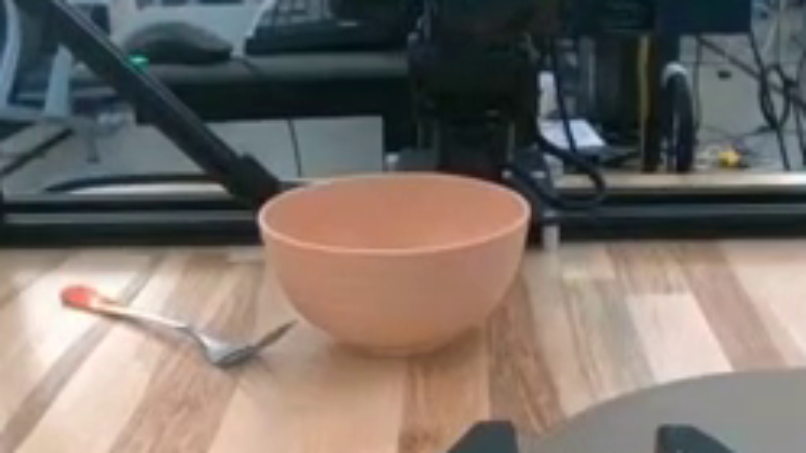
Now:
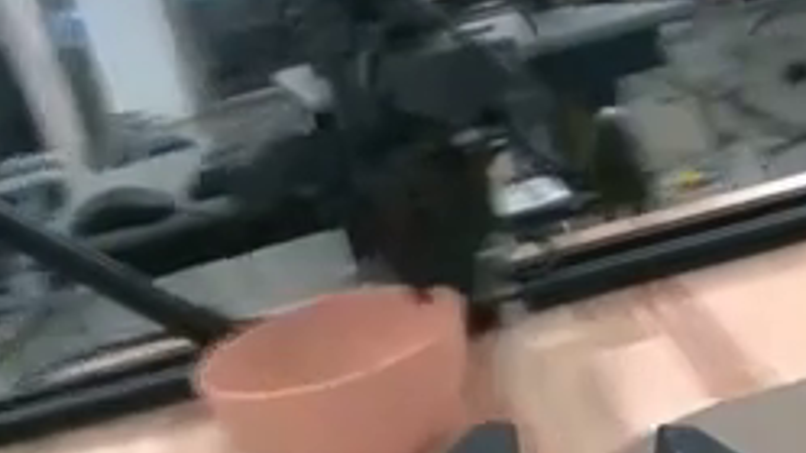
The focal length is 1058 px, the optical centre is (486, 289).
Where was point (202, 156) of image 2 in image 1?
[262, 12]
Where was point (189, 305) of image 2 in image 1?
[233, 153]
